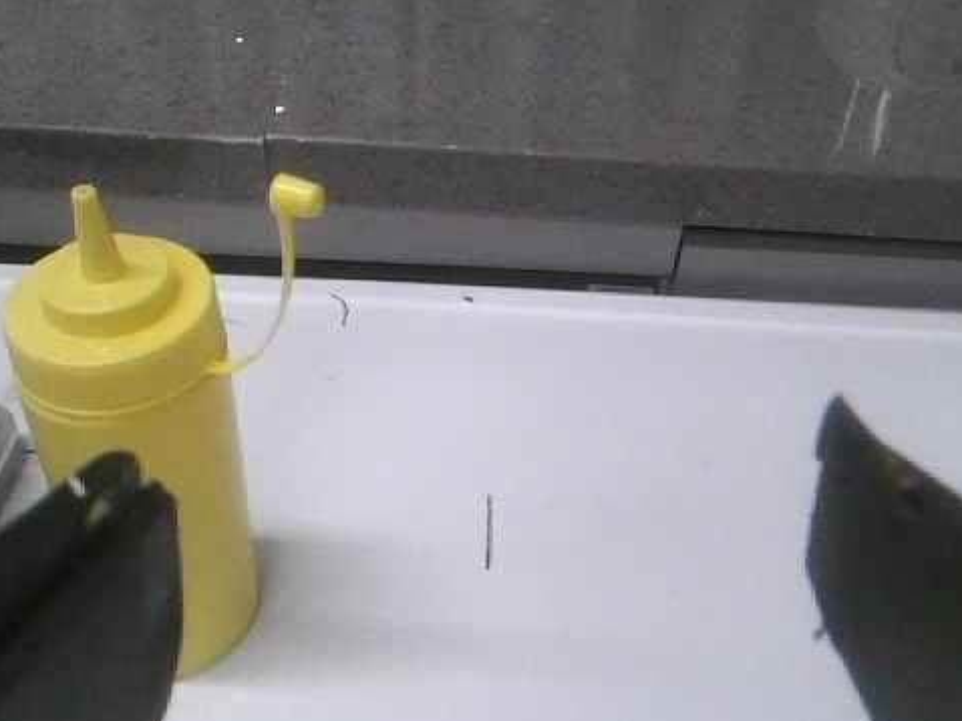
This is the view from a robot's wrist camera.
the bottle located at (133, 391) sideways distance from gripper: 9.8 centimetres left.
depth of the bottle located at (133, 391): 28.1 centimetres.
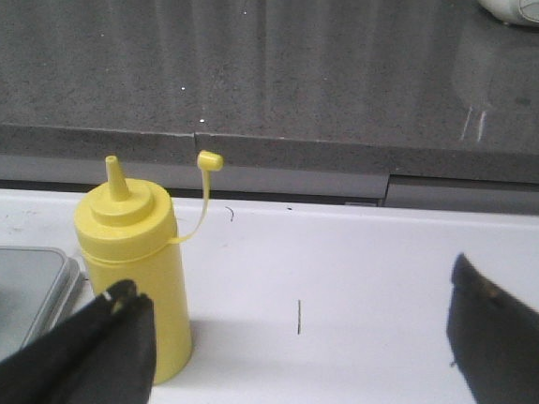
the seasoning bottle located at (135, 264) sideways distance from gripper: 9.9 centimetres left.
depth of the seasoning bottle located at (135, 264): 28.7 centimetres.
